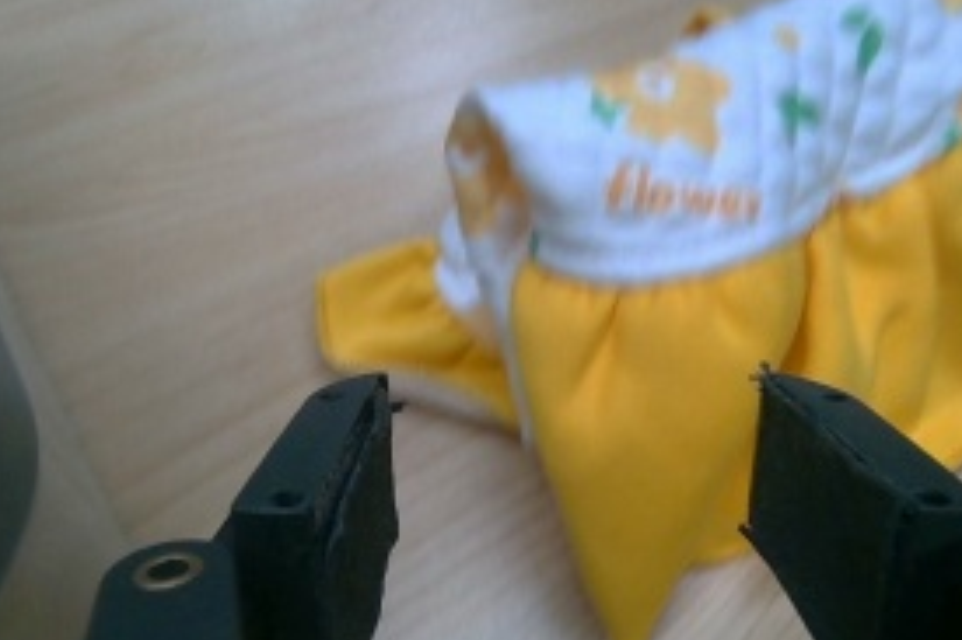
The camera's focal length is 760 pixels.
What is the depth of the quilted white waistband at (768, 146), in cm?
16.6
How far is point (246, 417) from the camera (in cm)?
19.1
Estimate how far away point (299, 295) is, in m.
0.213
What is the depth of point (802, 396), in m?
0.093
